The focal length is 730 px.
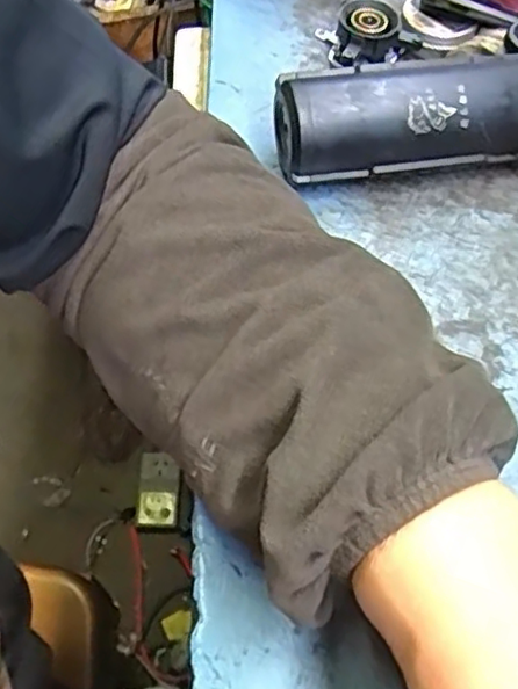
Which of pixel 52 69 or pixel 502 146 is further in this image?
pixel 502 146

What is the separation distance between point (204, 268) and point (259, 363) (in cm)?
4.4

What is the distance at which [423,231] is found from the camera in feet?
1.26

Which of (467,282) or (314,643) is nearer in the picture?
(314,643)

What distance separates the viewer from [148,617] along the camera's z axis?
106.3cm

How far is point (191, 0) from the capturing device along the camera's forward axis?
609 millimetres

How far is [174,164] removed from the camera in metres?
0.28

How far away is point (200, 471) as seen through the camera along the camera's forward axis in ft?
0.86

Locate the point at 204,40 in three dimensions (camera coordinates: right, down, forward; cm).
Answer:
(-3.7, -21.1, 49.1)

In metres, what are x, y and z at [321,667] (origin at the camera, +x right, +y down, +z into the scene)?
(0.023, 0.118, 0.278)

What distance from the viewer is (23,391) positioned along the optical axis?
4.049 ft

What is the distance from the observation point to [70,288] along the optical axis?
29.9 cm

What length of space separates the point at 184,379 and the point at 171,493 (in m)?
0.91

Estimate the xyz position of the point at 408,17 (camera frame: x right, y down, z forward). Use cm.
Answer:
(9.6, -21.2, 45.4)

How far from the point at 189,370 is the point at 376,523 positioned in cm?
8.5

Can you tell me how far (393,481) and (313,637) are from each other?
9.5cm

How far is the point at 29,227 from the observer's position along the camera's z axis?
277 millimetres

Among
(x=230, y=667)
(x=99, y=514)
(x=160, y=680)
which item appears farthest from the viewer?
(x=99, y=514)

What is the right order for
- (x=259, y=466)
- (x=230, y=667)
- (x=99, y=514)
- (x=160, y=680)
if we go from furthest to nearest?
(x=99, y=514), (x=160, y=680), (x=230, y=667), (x=259, y=466)

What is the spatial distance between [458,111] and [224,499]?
0.767 feet

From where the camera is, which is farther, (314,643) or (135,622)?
(135,622)

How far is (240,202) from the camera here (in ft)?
0.91

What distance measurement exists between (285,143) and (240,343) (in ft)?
0.57
